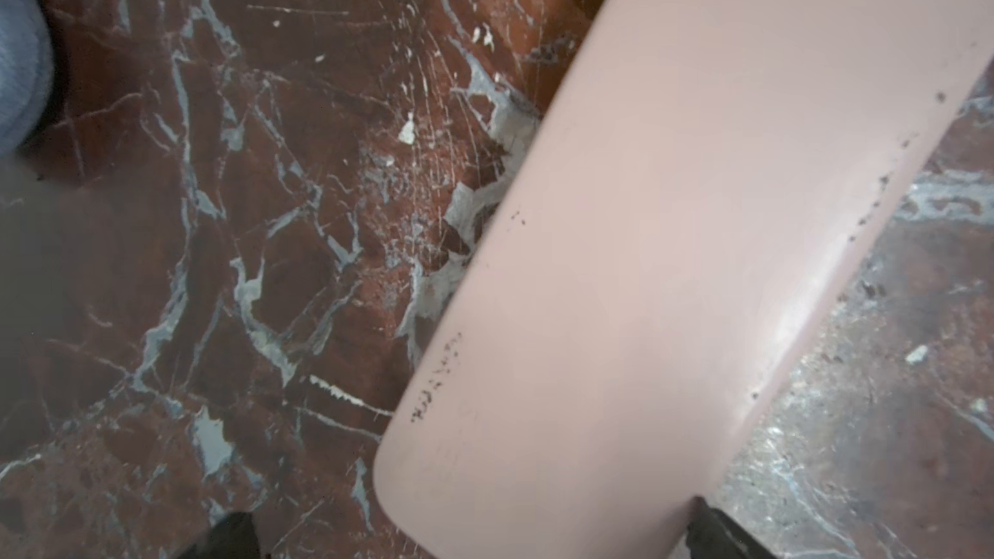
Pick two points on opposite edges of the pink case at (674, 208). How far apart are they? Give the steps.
Physical size ≈ 6.6 cm
Edge pixels: (542, 125), (829, 306)
Size in the image = sqrt((829 - 542)^2 + (306 - 125)^2) = 339 px
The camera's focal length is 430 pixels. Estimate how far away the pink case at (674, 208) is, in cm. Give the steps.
Distance from the camera = focal length * physical size / size in the image = 430 * 6.6 / 339 = 8.4 cm
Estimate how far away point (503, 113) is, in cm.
12.5
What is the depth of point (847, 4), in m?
0.082
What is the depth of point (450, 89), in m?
0.128
